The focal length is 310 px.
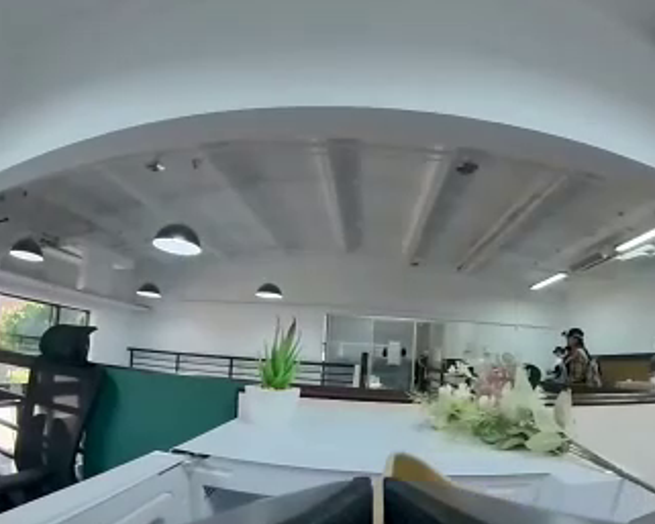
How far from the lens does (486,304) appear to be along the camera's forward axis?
4.94 meters

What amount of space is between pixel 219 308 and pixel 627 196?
258.02 inches

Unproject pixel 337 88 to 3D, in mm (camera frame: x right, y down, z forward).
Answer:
(29, -756, 1315)

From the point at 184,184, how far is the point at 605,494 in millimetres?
4613

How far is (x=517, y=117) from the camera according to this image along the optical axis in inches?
46.46

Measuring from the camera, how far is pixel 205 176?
3.89 meters

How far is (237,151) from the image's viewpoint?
3505mm

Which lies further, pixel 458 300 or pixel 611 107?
pixel 458 300

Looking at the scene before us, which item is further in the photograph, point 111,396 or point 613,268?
point 613,268

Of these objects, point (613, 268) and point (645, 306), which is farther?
point (613, 268)

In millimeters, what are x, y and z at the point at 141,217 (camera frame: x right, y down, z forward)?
(-2999, -812, 4841)

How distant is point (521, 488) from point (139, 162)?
14.367 ft

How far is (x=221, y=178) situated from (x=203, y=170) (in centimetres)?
25.3

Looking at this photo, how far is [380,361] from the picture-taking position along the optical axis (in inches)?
201.47

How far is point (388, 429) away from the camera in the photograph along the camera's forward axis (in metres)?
0.33

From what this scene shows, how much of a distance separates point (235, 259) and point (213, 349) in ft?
5.74

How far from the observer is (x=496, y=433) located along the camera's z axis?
0.27 meters

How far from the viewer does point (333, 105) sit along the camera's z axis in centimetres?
128.0

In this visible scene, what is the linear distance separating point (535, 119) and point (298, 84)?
3.416 feet

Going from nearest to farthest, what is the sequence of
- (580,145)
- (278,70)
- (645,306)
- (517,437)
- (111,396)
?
1. (517,437)
2. (111,396)
3. (580,145)
4. (278,70)
5. (645,306)

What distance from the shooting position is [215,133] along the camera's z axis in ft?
4.87

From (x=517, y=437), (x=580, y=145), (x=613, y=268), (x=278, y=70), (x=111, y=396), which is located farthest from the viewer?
(x=613, y=268)

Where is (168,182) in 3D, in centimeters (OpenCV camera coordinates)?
(-208.0, -109.1, 399.1)
